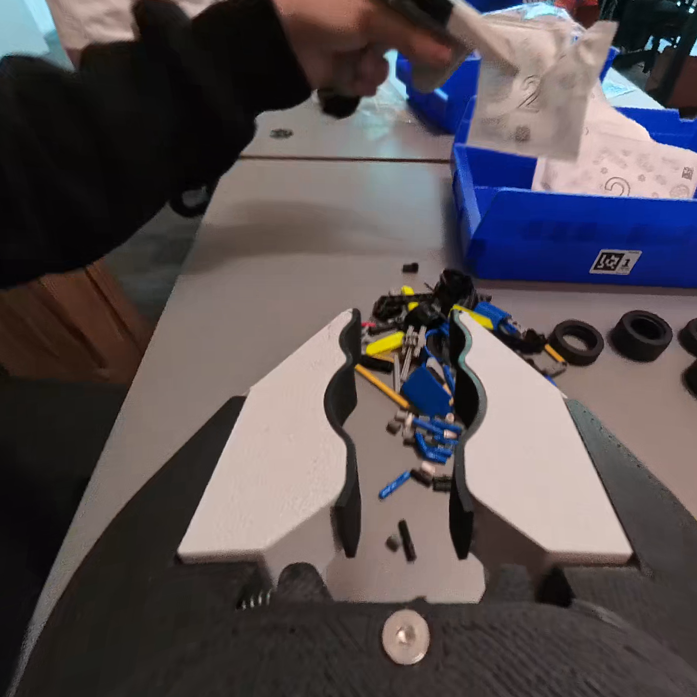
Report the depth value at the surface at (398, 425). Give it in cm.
It's about 29.3 cm away.
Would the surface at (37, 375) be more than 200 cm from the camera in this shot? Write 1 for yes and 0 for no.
0
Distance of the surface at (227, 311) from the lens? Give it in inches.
Maybe 15.2 in.
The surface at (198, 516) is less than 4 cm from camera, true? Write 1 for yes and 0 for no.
0
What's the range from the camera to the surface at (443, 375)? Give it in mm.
Its depth is about 309 mm.
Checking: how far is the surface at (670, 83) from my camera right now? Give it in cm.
Roughly 240.1 cm.
